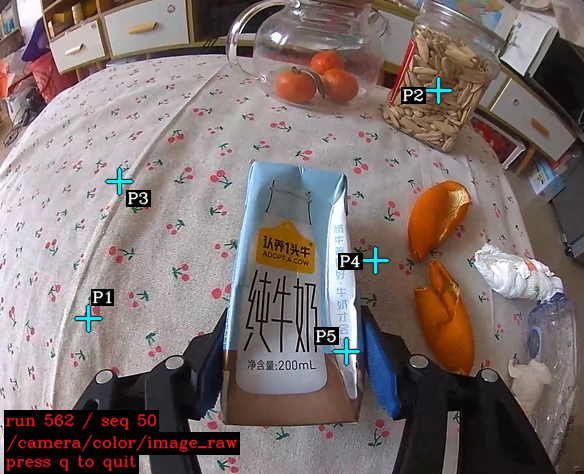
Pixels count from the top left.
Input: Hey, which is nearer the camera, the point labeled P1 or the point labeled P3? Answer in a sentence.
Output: The point labeled P1 is closest.
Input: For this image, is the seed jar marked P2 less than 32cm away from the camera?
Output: Yes
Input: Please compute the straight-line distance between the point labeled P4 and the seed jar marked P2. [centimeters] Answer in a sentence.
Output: The distance is about 17.5cm.
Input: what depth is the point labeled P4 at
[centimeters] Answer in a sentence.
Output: Its depth is about 15.9cm.
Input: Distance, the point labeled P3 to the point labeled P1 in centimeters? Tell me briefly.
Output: Around 10.7cm, point to point.
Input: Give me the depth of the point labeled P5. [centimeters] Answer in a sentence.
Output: I'd estimate 9.0cm.
